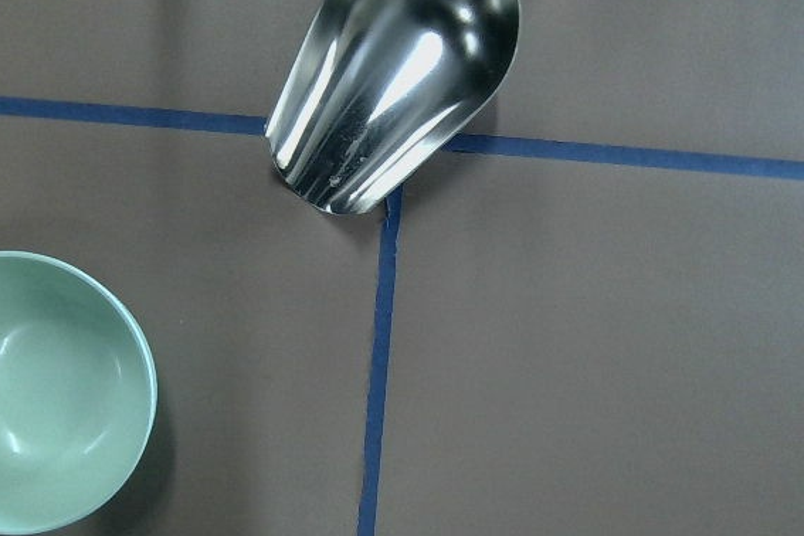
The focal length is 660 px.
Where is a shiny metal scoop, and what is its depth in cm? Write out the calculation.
Pixel: (393, 92)
Endpoints: (299, 47), (467, 124)
Size in pixels = sqrt((467 - 299)^2 + (124 - 47)^2) = 185 px
True size ≈ 9.5 cm
Distance = focal length * true size / size in pixels = 660 * 9.5 / 185 = 33.9 cm
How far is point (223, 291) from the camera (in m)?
0.371
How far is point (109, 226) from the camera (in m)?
0.369
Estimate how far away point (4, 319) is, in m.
0.363
